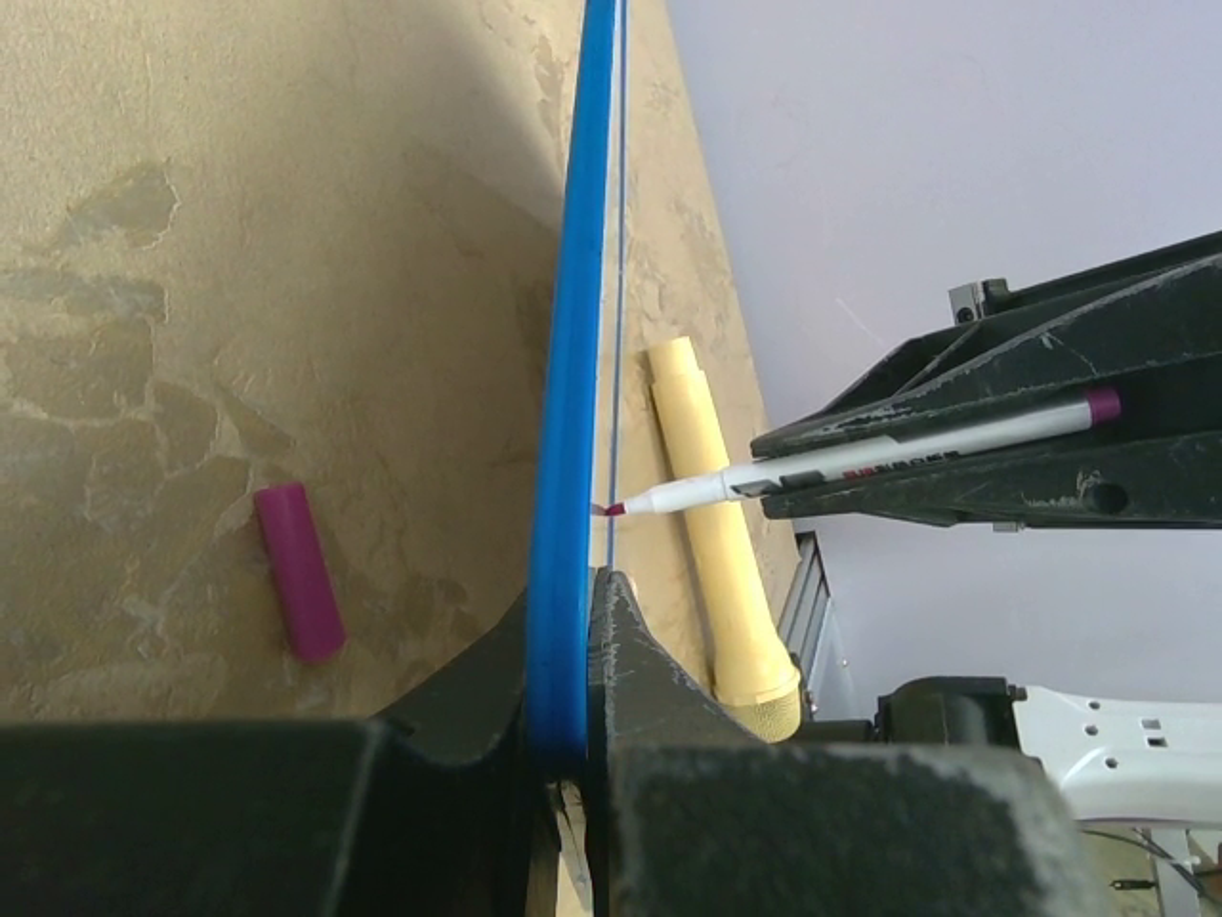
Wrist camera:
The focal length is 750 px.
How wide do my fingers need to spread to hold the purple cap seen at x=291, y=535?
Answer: 1.1 cm
